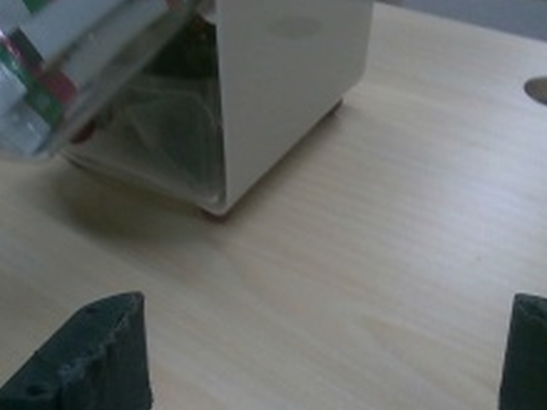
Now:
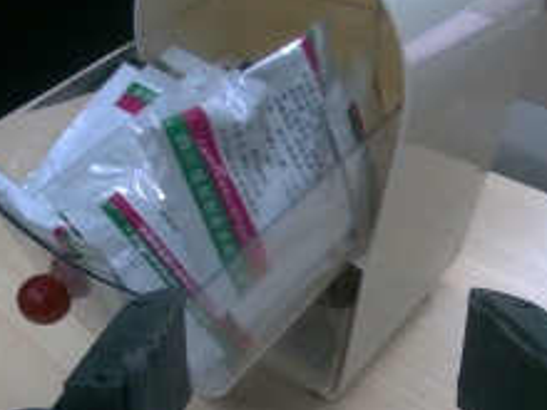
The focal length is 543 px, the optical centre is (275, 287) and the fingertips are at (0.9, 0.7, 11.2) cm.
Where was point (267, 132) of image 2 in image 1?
out of view
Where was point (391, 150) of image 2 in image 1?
out of view
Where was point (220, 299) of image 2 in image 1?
[0, 9]
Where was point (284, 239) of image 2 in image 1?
out of view
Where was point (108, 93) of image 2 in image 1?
out of view
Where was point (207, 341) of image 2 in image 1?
out of view
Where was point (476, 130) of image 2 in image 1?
out of view
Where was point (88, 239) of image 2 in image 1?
out of view
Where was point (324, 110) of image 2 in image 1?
out of view
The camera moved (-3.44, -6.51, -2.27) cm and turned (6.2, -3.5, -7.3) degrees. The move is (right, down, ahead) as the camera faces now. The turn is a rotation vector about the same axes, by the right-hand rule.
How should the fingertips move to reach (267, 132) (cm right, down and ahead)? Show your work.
In image 1: out of view, so can't triangulate
Depth by eye ≈ 16.4 cm
Right of the camera = (x − centre x) × depth / focal length = (267 − 275) × 16.4 / 543 = -0.2 cm
Down from the camera = (y − centre y) × depth / focal length = (132 − 287) × 16.4 / 543 = -4.7 cm
Offset = (right, down, depth) − fingertips = (-0.2, -4.7, 16.4) − (0.9, 0.7, 11.2) = (-1.1, -5.4, 5.2) cm
Between the fingers? no
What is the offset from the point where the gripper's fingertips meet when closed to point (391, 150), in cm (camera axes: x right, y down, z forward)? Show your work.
In image 1: out of view, so can't triangulate
Depth by eye ≈ 19.3 cm
Right of the camera = (x − centre x) × depth / focal length = (391 − 275) × 19.3 / 543 = 4.1 cm
Down from the camera = (y − centre y) × depth / focal length = (150 − 287) × 19.3 / 543 = -4.9 cm
Offset = (right, down, depth) − fingertips = (4.1, -4.9, 19.3) − (0.9, 0.7, 11.2) = (3.2, -5.6, 8.1) cm
Between the fingers? no
